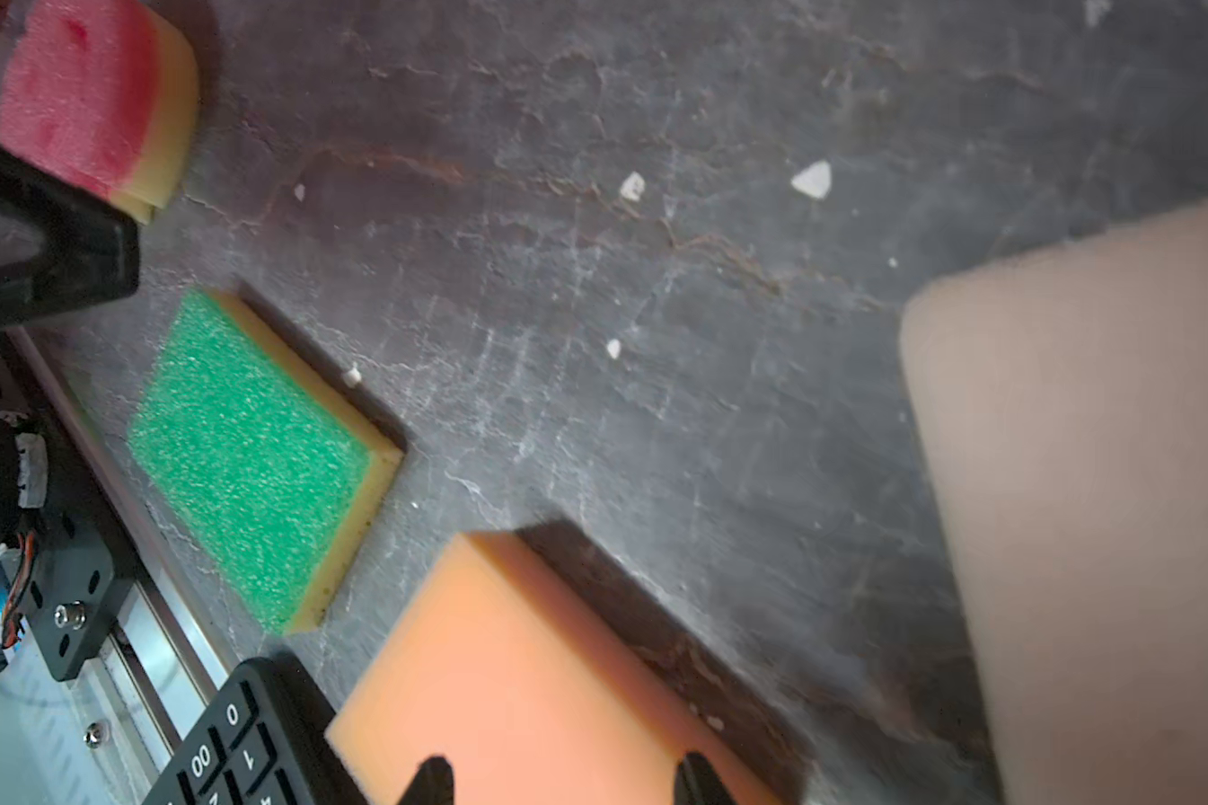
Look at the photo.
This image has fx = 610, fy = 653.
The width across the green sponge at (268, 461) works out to seven centimetres.
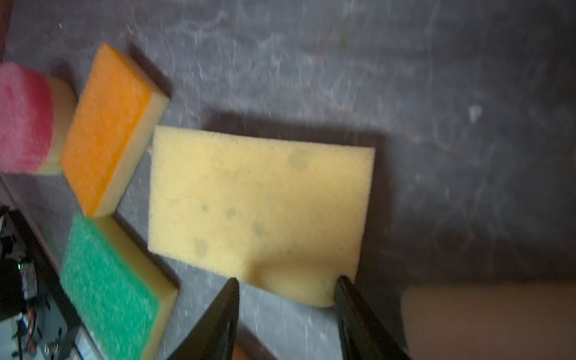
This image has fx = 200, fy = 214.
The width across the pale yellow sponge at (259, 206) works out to six centimetres.
